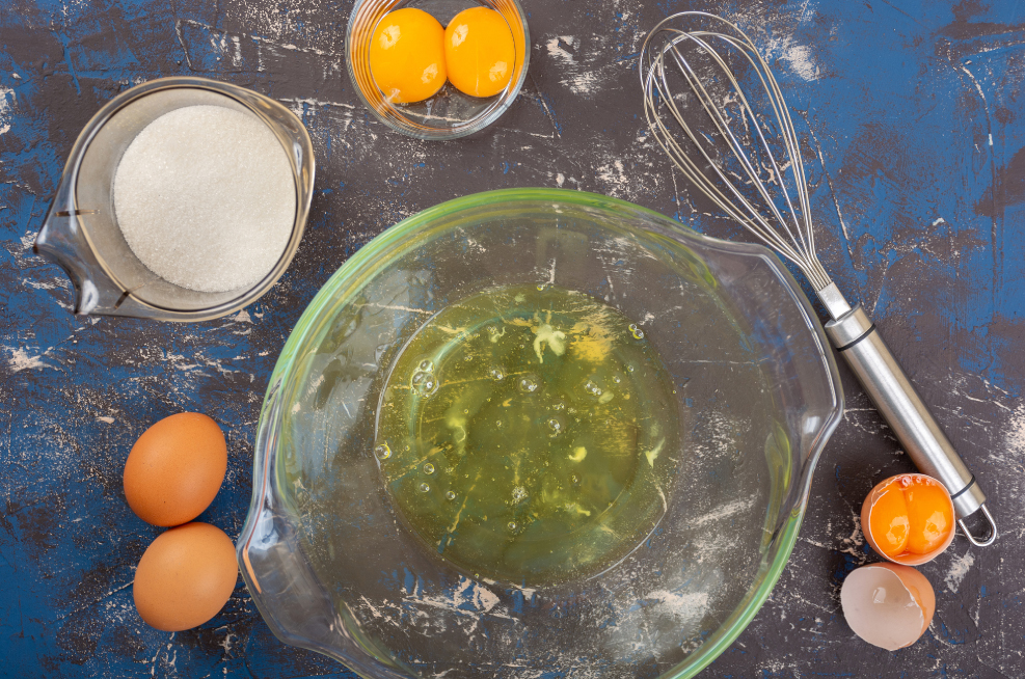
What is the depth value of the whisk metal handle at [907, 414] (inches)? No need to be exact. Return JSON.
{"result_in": 11}
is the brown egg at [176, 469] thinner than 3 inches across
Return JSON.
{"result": true}
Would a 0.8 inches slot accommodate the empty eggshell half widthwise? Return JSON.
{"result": false}
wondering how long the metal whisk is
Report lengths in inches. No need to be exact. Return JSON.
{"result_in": 11}
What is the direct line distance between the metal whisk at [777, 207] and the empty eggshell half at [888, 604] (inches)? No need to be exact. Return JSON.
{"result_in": 7}
